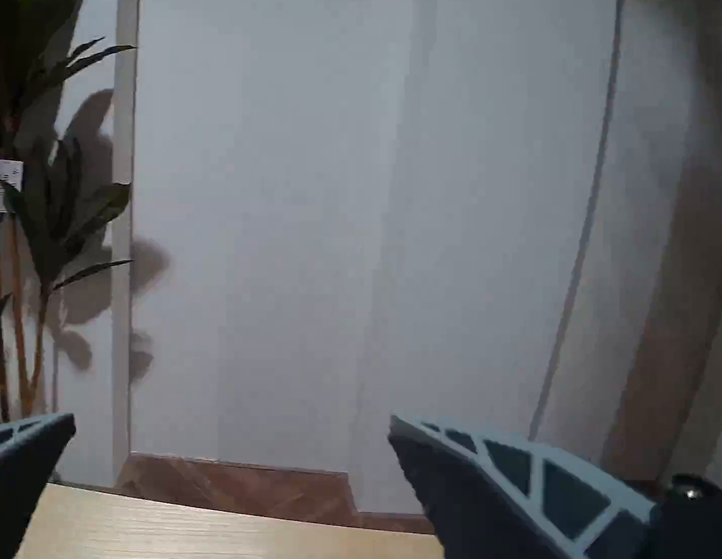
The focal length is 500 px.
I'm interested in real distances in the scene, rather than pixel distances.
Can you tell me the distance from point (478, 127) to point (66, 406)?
145.6 centimetres

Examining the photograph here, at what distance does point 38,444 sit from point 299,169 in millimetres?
1439

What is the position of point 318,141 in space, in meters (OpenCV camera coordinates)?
(-0.113, -0.409, 1.457)

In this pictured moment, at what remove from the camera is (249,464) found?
1743 mm

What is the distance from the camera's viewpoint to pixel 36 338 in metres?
1.18

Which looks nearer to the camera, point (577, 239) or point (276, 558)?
point (276, 558)

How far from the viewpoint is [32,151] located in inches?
40.38

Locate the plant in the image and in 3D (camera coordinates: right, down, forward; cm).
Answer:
(1, 149), at (-82.5, -31.3, 97.8)

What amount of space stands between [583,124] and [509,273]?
44.9 centimetres

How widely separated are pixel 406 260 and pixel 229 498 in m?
0.98

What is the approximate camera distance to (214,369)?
5.303 ft

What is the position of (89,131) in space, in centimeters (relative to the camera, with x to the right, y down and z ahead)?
(-68.6, -39.3, 115.0)

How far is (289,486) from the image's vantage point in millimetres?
1697

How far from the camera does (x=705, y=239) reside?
1.81 meters

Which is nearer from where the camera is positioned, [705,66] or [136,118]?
[136,118]

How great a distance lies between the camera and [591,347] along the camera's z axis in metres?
1.83

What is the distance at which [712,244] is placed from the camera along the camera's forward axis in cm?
182.1

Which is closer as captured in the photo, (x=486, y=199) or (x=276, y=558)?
(x=276, y=558)
